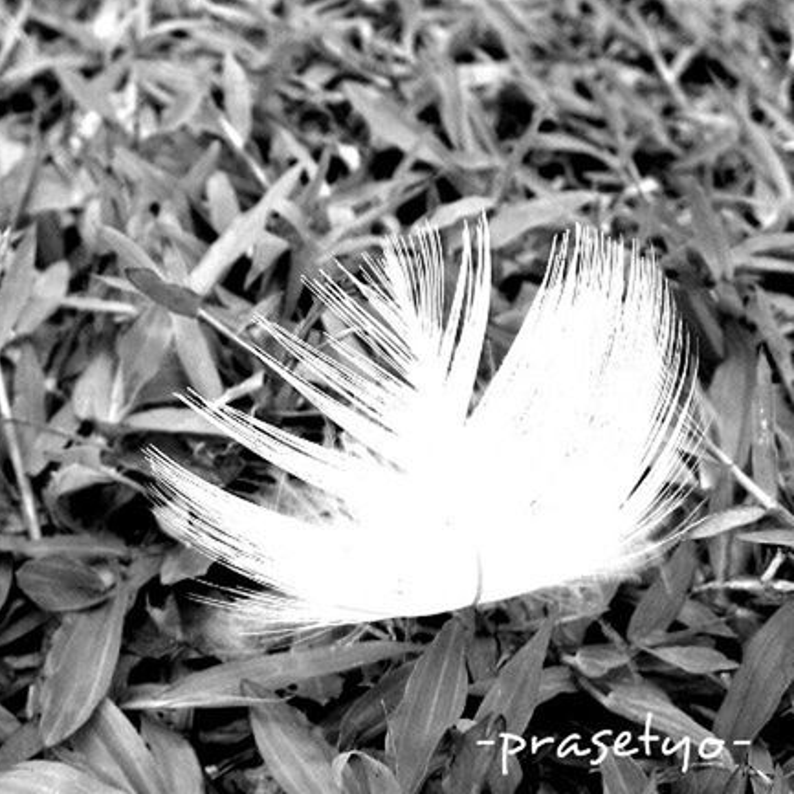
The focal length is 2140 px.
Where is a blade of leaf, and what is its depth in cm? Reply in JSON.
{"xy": [81, 666], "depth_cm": 30.7}
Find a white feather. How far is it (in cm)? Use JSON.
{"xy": [452, 455], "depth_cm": 29.6}
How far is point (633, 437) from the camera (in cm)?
29.7
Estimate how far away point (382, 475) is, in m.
0.299
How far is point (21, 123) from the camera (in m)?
0.406
